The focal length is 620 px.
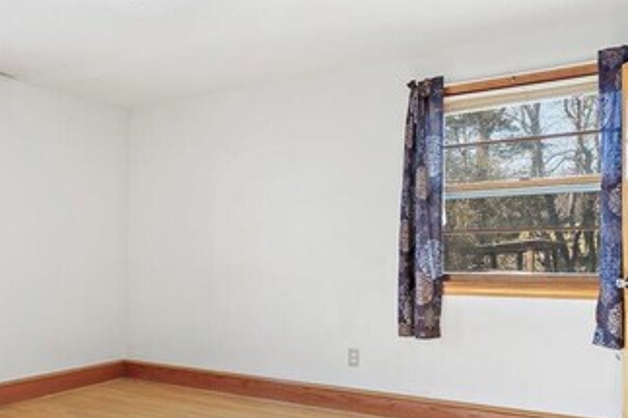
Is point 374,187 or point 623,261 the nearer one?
point 623,261

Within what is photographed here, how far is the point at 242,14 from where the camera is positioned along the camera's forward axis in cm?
352

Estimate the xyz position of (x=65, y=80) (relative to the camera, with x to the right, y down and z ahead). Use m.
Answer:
(-1.91, -0.98, 4.60)

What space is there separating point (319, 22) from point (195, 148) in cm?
192

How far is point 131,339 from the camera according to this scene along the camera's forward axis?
5.38 metres

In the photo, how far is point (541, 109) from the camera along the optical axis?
4166 mm

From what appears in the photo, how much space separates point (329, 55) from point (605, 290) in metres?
2.19

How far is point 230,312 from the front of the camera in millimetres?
4942

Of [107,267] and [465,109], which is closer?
[465,109]

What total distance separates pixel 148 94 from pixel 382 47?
201 centimetres

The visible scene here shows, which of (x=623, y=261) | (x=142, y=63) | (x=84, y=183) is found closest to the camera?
(x=623, y=261)

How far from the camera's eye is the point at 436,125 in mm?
4227

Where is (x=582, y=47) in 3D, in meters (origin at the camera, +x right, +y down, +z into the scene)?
(1.51, -0.91, 4.02)

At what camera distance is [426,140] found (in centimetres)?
422

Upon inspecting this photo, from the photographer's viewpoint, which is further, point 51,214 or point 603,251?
point 51,214

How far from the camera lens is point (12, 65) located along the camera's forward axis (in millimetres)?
4156

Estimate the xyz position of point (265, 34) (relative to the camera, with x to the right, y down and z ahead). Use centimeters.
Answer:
(-32, -104, 386)

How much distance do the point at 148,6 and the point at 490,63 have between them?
217 centimetres

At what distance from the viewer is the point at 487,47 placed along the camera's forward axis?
4253 millimetres

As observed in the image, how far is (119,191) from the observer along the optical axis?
546 cm

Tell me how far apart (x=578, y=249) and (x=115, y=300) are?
11.8ft

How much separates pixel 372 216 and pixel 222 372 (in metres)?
1.74

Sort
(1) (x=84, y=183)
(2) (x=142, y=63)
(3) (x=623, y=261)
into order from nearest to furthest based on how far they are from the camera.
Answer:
(3) (x=623, y=261), (2) (x=142, y=63), (1) (x=84, y=183)
